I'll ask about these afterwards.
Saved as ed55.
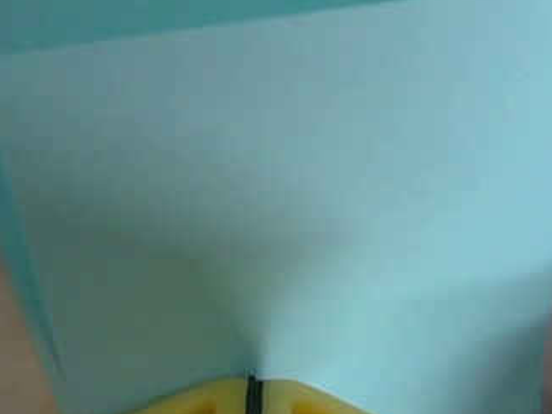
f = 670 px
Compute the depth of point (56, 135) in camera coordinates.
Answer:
roughly 6.5 centimeters
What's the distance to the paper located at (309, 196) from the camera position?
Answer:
roughly 8.7 centimeters
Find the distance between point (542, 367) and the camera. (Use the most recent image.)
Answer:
roughly 15.4 centimeters
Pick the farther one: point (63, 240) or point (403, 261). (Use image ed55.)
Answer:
point (403, 261)
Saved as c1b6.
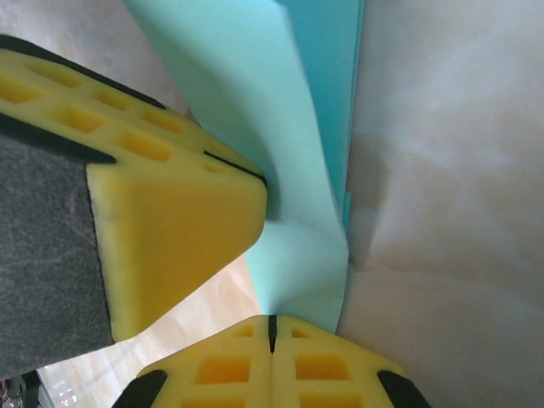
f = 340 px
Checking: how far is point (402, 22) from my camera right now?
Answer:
roughly 6.4 centimeters
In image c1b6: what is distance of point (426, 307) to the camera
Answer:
roughly 6.9 centimeters
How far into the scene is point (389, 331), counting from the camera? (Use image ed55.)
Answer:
roughly 11.0 centimeters
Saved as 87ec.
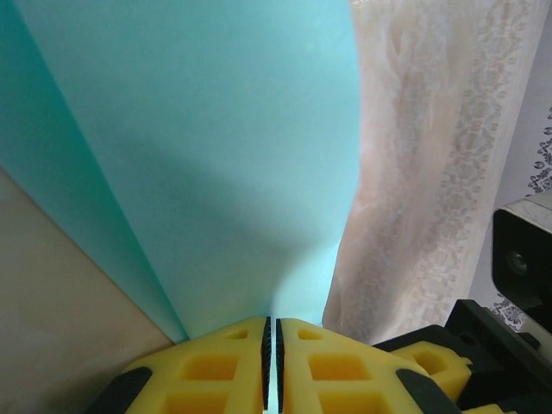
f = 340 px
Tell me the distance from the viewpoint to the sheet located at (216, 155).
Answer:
roughly 7.1 centimeters
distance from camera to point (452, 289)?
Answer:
roughly 39.4 centimeters
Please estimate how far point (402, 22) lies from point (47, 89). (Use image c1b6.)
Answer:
roughly 6.9 centimeters
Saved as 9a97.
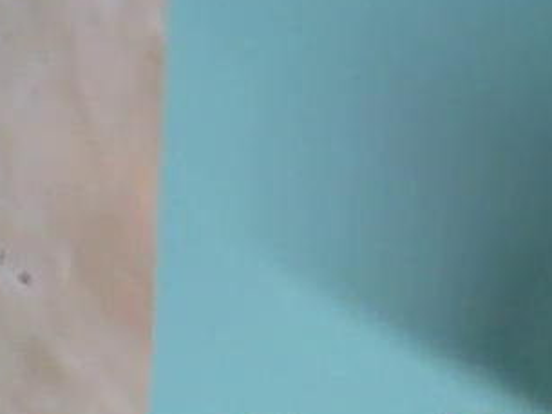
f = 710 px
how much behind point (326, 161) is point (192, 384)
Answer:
roughly 3.1 centimeters
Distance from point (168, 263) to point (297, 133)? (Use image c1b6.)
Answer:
roughly 3.8 centimeters
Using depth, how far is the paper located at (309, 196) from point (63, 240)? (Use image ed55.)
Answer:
roughly 3.2 centimeters
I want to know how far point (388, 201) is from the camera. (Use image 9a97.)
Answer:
roughly 11.7 centimeters
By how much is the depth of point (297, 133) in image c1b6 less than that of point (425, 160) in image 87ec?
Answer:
12.0 centimeters
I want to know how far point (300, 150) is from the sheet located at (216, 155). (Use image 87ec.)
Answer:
roughly 3.0 centimeters
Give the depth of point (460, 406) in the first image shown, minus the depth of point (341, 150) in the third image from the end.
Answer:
6.2 centimeters
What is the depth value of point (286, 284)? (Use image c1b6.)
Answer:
roughly 8.9 centimeters
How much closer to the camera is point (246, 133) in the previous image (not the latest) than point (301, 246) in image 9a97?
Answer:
5.4 centimeters
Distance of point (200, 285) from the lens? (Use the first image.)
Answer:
roughly 8.2 centimeters
